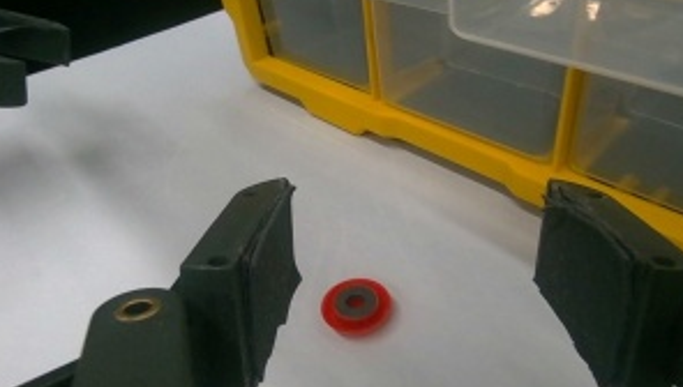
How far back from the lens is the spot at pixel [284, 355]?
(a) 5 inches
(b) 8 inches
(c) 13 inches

b

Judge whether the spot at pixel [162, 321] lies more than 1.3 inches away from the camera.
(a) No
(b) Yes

b

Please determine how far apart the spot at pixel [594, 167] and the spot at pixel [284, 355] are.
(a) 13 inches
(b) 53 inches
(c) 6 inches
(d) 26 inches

c

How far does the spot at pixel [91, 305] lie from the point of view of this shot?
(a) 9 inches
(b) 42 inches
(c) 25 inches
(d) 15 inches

a

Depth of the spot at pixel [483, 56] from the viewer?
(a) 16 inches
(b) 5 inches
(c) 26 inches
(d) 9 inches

d

